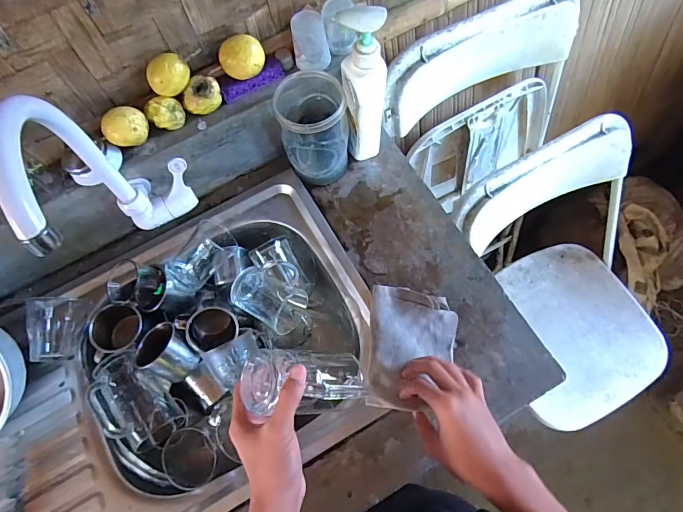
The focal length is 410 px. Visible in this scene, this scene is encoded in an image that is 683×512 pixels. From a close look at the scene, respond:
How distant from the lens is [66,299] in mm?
609

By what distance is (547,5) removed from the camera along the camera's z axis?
2.331 ft

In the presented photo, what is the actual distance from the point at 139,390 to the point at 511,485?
50.6 centimetres

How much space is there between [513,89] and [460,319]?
1.773 feet

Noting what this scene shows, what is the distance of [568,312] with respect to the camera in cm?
102.8

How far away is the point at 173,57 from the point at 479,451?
0.60m

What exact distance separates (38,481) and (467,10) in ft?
3.20

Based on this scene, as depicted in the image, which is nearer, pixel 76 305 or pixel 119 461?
pixel 119 461

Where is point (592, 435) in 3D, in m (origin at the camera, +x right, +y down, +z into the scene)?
(0.767, 0.547, 1.242)

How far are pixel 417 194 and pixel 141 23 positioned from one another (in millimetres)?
442

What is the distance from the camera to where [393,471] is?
0.51m

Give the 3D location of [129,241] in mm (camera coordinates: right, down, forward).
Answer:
(-346, -23, 661)

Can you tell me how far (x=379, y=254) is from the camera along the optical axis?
0.62 metres

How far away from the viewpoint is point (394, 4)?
65.1 centimetres

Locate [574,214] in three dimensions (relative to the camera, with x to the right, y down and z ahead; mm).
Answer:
(739, -131, 1287)

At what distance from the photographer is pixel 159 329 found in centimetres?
60.1

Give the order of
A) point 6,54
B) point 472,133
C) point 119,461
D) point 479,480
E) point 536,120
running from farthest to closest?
1. point 536,120
2. point 472,133
3. point 119,461
4. point 6,54
5. point 479,480

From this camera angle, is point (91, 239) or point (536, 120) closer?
point (91, 239)

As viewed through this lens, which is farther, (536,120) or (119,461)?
(536,120)

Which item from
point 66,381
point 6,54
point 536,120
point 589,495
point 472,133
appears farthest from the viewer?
point 589,495

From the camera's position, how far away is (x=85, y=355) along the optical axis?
0.58m

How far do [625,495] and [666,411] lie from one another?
0.30m

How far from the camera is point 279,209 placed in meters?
0.65
